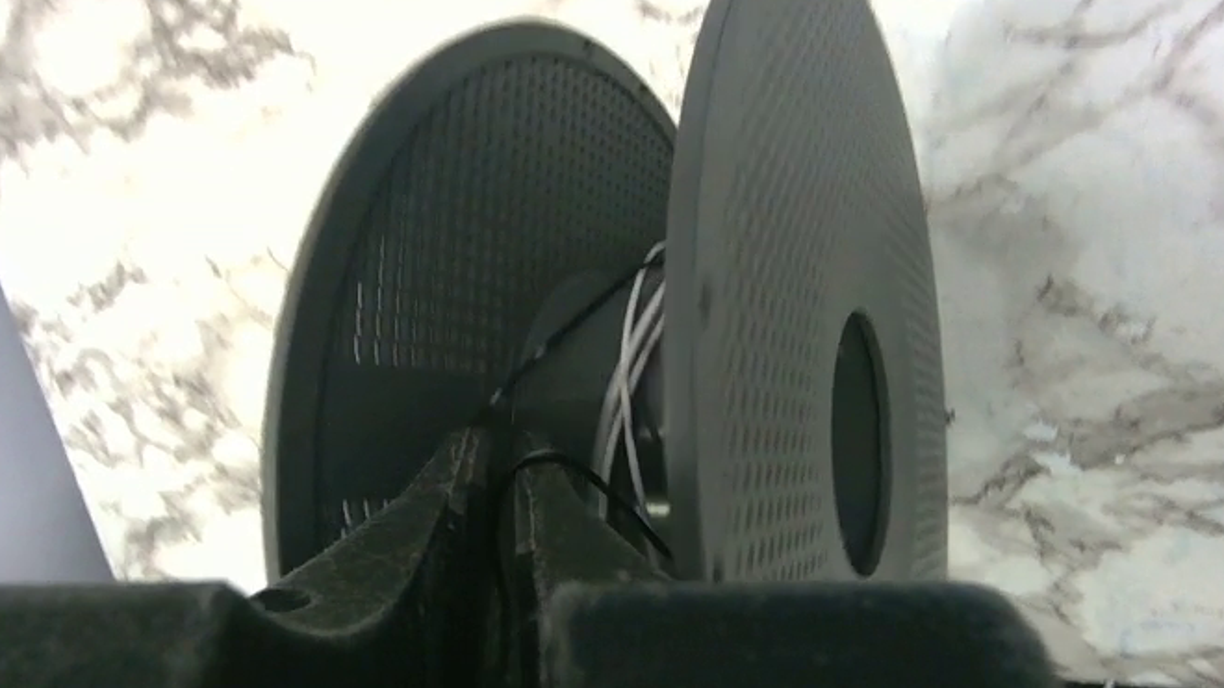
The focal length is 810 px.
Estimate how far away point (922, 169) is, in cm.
23.5
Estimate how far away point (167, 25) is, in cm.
39.8
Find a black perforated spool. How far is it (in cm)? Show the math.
Location: (494, 195)
Edge pixels: (325, 191), (502, 376)
Size in pixels = √((502 - 325)² + (376 - 191)²) = 256 px
Actual size ≈ 5.0 cm
Distance from the camera = focal length · actual size / size in pixels = 810 · 5.0 / 256 = 15.8 cm
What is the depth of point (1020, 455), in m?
0.242
